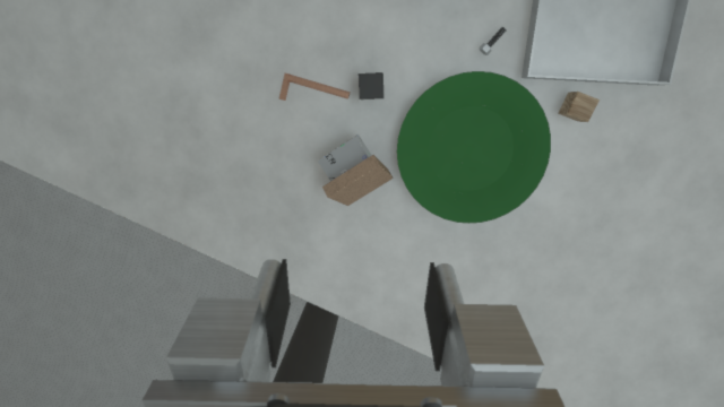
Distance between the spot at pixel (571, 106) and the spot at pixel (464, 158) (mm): 138 mm
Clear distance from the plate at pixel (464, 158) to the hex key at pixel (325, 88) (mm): 77 mm
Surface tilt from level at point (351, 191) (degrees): 64 deg
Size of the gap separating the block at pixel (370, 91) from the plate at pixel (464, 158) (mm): 34 mm
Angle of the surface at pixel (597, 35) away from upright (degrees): 90 deg
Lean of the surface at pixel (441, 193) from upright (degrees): 69 deg
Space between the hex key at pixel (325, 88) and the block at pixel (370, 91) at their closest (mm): 14 mm
